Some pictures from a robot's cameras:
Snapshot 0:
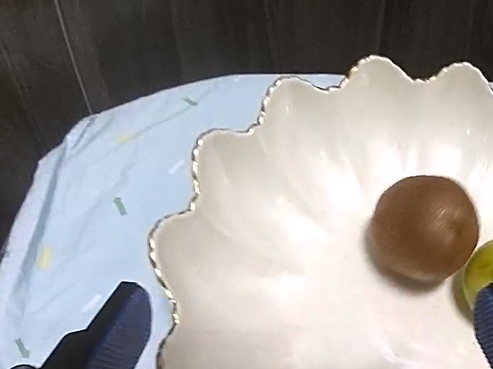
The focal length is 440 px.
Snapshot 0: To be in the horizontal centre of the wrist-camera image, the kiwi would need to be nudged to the left.
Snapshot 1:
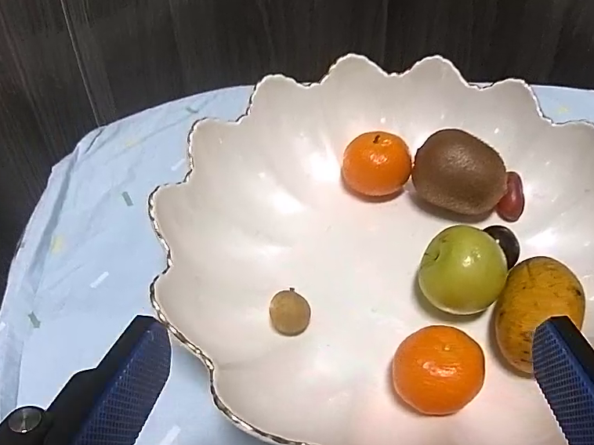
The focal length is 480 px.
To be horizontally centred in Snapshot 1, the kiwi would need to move left.
